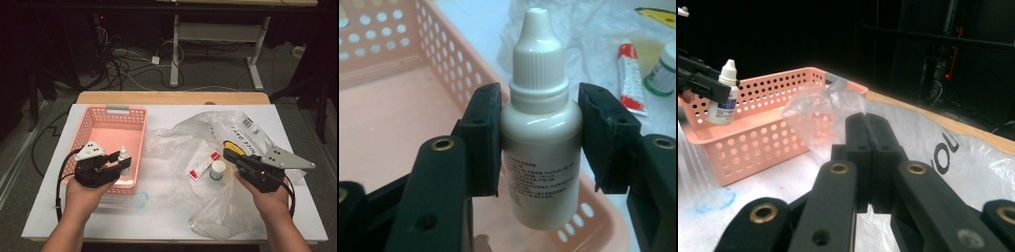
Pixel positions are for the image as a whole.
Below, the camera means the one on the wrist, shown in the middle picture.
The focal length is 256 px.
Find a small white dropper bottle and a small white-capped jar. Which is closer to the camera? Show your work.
Small white dropper bottle: at (539, 122), depth: about 9.4 cm
Small white-capped jar: at (670, 68), depth: about 29.2 cm
Compare the depths: 9.4 < 29.2
Closer to the camera: small white dropper bottle
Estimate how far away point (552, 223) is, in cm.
11.3
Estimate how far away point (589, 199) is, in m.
0.136
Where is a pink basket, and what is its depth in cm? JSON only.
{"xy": [365, 126], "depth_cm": 23.0}
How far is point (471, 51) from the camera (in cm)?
19.1
